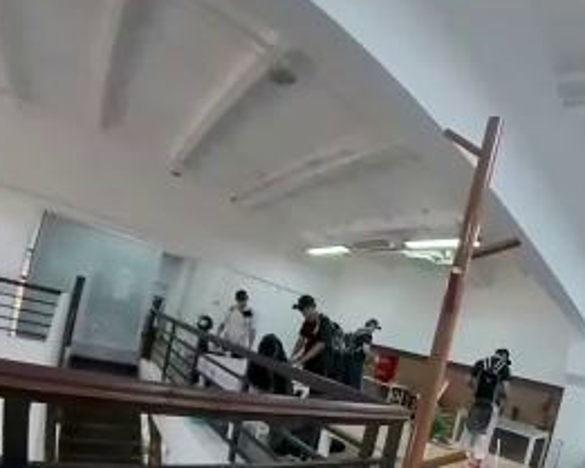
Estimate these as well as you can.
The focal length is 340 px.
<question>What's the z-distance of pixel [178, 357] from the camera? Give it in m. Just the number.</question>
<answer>4.23</answer>
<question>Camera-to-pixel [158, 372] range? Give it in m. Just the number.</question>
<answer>4.82</answer>
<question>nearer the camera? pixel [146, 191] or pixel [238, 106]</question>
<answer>pixel [238, 106]</answer>
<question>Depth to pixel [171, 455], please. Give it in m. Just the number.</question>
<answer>3.04</answer>
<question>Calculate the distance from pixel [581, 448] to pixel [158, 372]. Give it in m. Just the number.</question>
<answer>5.89</answer>
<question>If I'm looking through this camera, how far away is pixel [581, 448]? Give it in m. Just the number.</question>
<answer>2.40</answer>
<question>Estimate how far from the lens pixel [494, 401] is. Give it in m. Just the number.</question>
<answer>3.17</answer>
